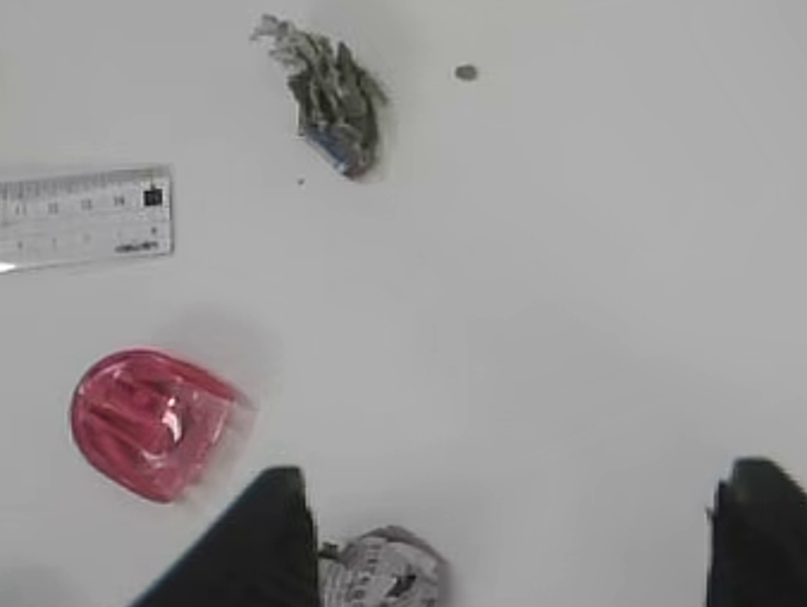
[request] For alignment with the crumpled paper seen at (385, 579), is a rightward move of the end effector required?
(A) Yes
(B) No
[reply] (B) No
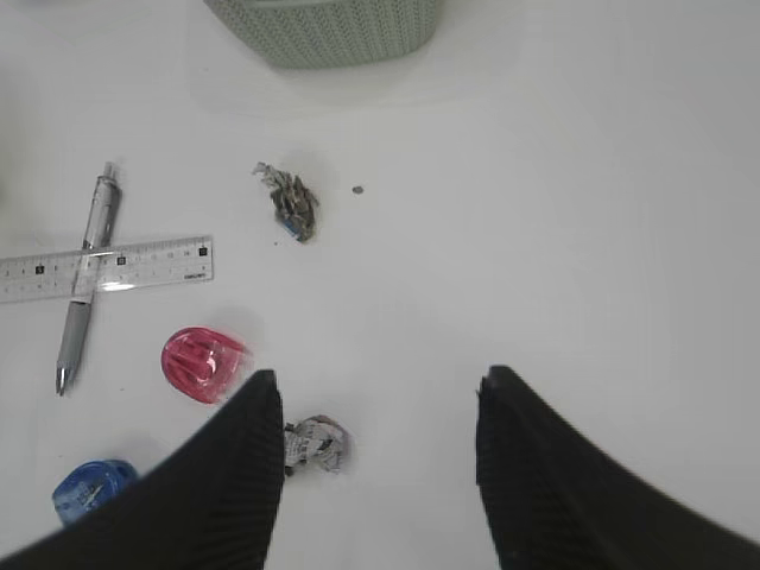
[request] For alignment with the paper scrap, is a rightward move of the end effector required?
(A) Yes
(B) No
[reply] (B) No
